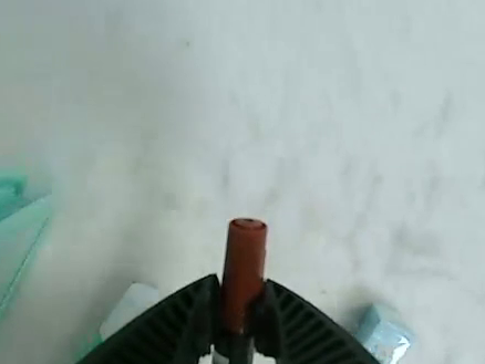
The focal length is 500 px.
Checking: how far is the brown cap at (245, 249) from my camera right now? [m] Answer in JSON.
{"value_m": 0.127}

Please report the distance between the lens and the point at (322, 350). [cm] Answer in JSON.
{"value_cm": 10.2}

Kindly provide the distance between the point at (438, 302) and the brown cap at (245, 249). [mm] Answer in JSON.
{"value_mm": 98}

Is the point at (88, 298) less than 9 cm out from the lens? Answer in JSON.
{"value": false}

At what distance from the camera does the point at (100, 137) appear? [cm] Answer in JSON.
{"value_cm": 18.4}

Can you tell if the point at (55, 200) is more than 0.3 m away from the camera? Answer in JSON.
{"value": false}

